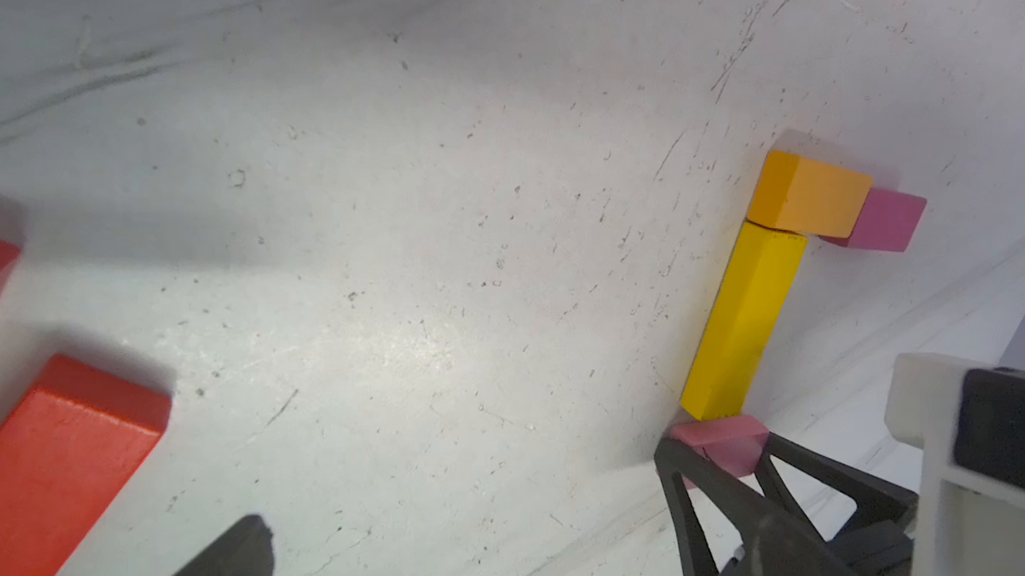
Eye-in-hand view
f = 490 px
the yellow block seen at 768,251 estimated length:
8.9 centimeters
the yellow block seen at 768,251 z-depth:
21.0 centimeters
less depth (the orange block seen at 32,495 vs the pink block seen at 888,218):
The orange block
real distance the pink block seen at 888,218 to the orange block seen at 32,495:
33.8 centimeters
